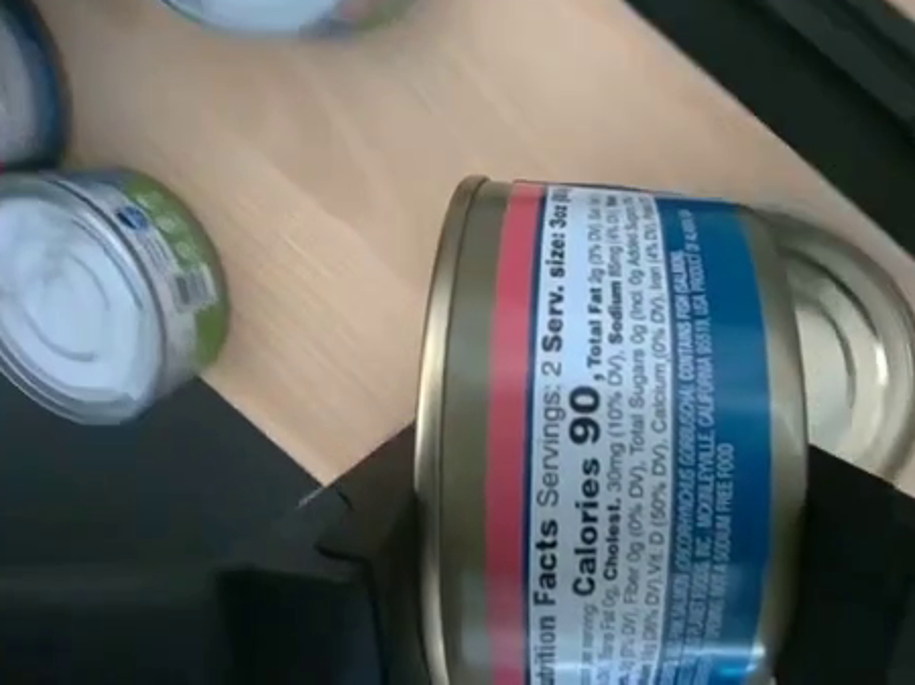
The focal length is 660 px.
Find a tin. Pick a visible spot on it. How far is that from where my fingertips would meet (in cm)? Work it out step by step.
Where the fingertips would meet: pixel (595, 433), depth ~ 10.9 cm
Tin: pixel (86, 275), depth ~ 20.7 cm
Forward = object depth - fingertip depth = 20.7 - 10.9 = 9.8 cm
Right of the fingertips ~ -15.2 cm
Down from the fingertips ~ -3.3 cm
Distance = sqrt(forward**2 + right**2 + down**2) = sqrt(9.8**2 + (-15.2)**2 + (-3.3)**2) = 18.4 cm
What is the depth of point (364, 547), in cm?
6.2
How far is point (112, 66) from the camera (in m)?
0.21
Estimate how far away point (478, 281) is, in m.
0.07
